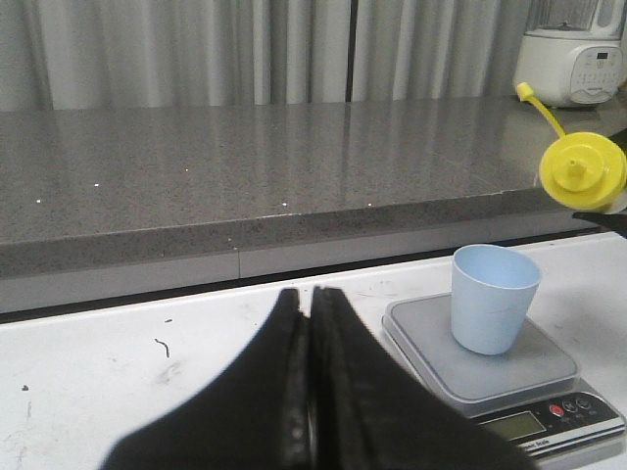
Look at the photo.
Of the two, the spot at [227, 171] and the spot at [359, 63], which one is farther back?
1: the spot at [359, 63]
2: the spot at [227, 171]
1: the spot at [359, 63]
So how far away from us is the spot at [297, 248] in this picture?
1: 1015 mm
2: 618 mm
2: 618 mm
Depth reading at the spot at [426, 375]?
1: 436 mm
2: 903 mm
1: 436 mm
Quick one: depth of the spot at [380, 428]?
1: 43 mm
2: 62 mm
2: 62 mm
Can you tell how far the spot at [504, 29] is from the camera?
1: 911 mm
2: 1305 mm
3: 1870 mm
2: 1305 mm
